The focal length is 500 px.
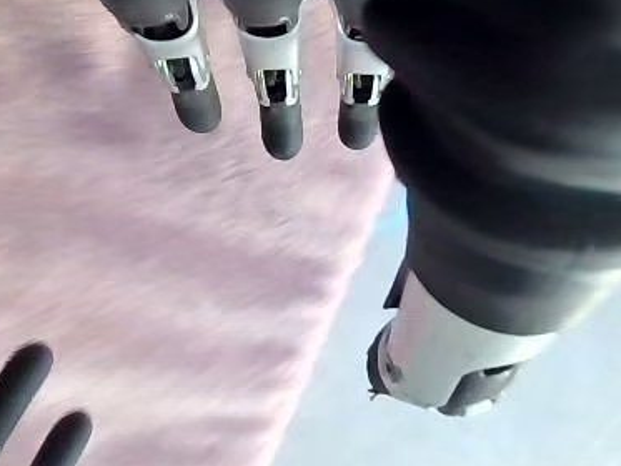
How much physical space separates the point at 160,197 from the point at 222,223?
0.030m

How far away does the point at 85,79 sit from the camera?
0.662 feet

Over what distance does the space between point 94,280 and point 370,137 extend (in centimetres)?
14.0

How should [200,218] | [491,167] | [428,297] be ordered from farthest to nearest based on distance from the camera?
[200,218] → [428,297] → [491,167]

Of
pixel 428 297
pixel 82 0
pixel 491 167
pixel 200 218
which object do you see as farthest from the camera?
pixel 200 218

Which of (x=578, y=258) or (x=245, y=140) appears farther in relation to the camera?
(x=245, y=140)

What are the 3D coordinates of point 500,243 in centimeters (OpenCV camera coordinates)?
(2.2, 0.1, 5.7)

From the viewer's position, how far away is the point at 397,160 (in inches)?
2.73

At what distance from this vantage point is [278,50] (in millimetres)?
138

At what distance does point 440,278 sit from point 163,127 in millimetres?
174

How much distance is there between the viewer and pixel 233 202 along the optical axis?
0.235 meters

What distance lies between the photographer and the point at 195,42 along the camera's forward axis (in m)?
0.138

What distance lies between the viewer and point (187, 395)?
26.3 cm

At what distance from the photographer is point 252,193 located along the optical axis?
0.769 ft

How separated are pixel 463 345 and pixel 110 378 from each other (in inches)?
8.40

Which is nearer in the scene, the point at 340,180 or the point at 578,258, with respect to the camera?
the point at 578,258

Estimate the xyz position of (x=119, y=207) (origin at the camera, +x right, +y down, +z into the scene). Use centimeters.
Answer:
(-8.4, -1.1, 22.5)

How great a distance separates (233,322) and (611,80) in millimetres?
233

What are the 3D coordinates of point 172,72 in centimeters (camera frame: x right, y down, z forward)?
(-4.1, -4.8, 15.2)

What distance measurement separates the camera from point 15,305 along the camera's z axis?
0.736 ft

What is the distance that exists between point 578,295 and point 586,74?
0.099 feet

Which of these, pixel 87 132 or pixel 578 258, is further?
pixel 87 132

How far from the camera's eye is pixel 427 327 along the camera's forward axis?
0.081 metres
